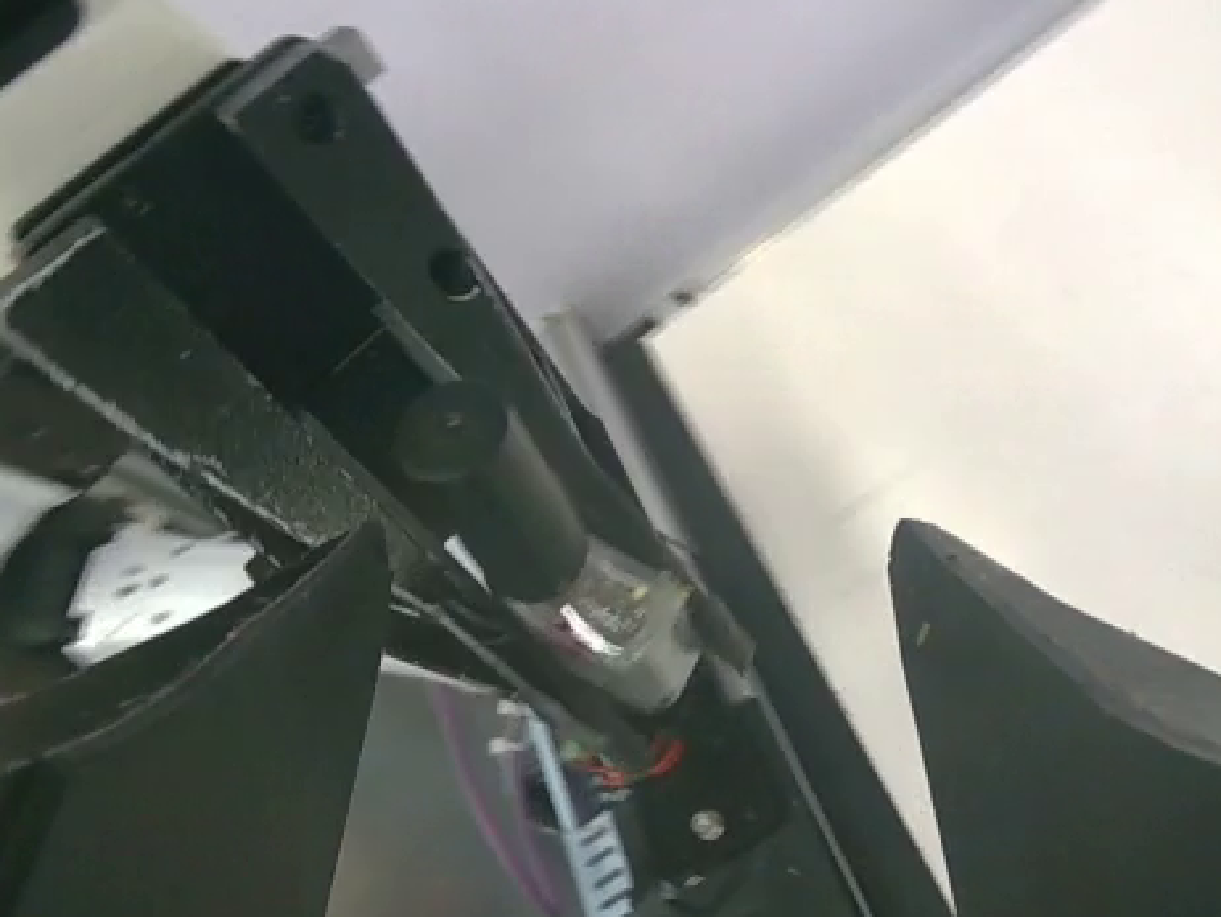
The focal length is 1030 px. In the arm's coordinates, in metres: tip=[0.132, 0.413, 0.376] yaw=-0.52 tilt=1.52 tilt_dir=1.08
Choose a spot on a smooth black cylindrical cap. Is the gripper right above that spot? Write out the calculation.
Smooth black cylindrical cap: pixel (466, 445)
Going straight down, the gripper lands at: (638, 547)
Offset right in the picture ≈ -0.006 m
Offset up in the picture ≈ 0.002 m
Picture right, in the arm's axes = (cos(yaw), sin(yaw)) = (cos(-0.52), sin(-0.52)) = (0.868, -0.497)
Picture up, in the arm's axes = (-sin(yaw), cos(yaw)) = (0.497, 0.868)
Move = offset right × picture right + offset up × picture up = -0.006 × (0.868, -0.497) + 0.002 × (0.497, 0.868) = (-0.004, 0.005) m
Target = tip + move = (0.132, 0.413) + (-0.004, 0.005) = (0.128, 0.418) m
Distance to move = √((-0.004)² + 0.005²) = 0.006 m
Lined up (within 0.02 m)? 0.006 < 0.02, so yes
